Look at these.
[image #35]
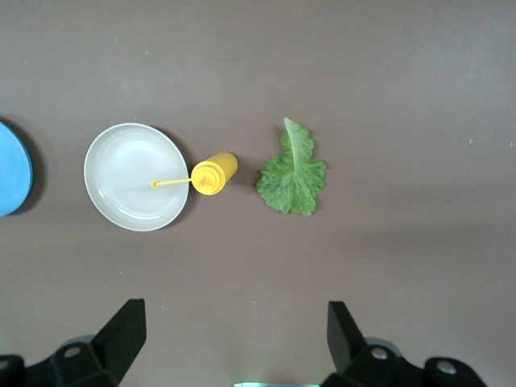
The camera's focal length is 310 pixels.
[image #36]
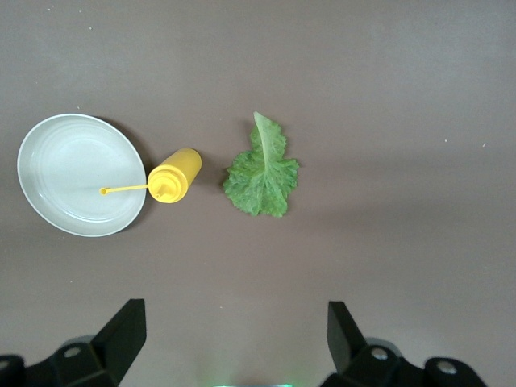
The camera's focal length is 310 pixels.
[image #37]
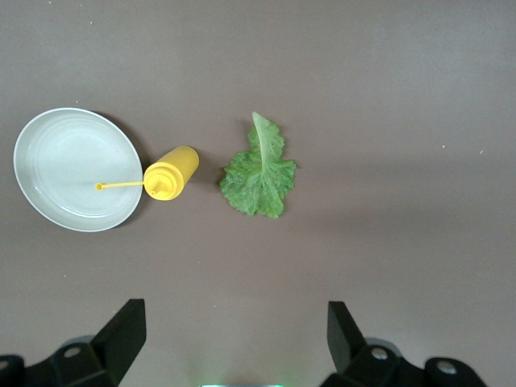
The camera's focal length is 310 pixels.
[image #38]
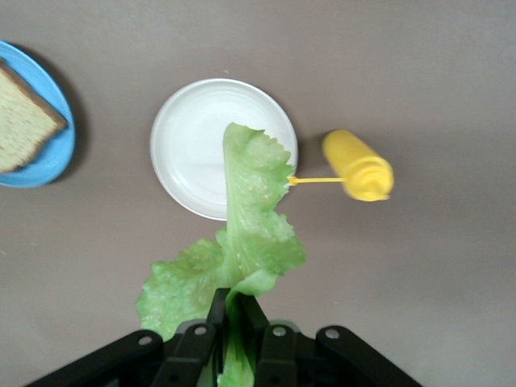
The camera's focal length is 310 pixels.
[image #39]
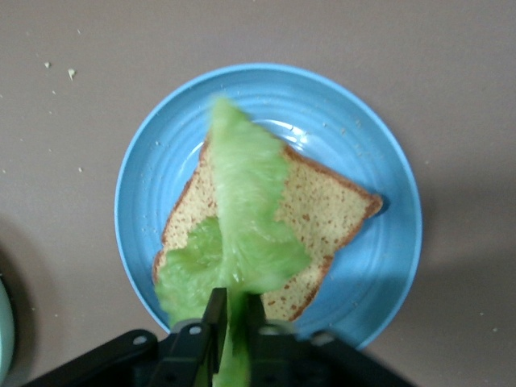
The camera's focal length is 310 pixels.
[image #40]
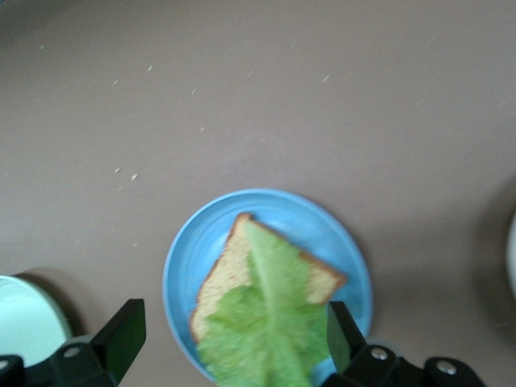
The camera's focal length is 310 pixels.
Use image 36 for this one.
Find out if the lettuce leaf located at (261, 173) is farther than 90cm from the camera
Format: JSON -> {"answer": false}
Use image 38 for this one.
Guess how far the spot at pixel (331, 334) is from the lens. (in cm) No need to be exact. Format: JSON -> {"answer_cm": 11}
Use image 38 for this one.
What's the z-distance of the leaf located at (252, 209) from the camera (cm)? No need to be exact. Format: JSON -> {"answer_cm": 15}
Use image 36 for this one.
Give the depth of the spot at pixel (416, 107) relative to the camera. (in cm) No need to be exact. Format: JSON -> {"answer_cm": 48}
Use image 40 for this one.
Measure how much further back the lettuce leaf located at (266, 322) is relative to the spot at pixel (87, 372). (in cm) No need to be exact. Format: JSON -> {"answer_cm": 17}
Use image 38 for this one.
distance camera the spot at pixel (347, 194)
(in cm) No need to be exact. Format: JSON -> {"answer_cm": 47}
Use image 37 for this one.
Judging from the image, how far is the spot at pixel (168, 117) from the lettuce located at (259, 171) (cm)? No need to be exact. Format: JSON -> {"answer_cm": 17}
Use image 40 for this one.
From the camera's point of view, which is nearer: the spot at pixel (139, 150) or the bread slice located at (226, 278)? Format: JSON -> {"answer": "bread slice located at (226, 278)"}
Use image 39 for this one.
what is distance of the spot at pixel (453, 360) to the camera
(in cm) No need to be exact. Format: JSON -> {"answer_cm": 20}
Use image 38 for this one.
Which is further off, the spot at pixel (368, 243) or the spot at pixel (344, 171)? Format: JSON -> {"answer": "spot at pixel (368, 243)"}
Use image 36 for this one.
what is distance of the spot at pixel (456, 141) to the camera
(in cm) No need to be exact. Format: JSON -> {"answer_cm": 50}
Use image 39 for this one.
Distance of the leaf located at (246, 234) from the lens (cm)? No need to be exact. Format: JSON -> {"answer_cm": 14}
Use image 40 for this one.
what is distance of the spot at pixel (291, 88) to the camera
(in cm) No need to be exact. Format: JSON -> {"answer_cm": 31}
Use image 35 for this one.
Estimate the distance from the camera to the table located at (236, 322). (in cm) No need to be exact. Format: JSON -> {"answer_cm": 64}
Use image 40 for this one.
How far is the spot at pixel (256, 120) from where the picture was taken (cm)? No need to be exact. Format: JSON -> {"answer_cm": 32}
